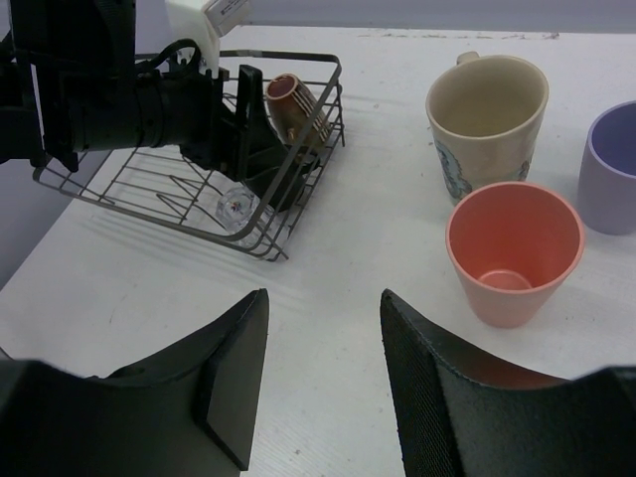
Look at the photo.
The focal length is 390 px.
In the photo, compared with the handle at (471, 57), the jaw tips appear lower.
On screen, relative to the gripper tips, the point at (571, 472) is lower.
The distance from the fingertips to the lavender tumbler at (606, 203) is 29 centimeters.
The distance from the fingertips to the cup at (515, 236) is 24 centimeters.
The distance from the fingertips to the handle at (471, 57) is 30 centimeters.
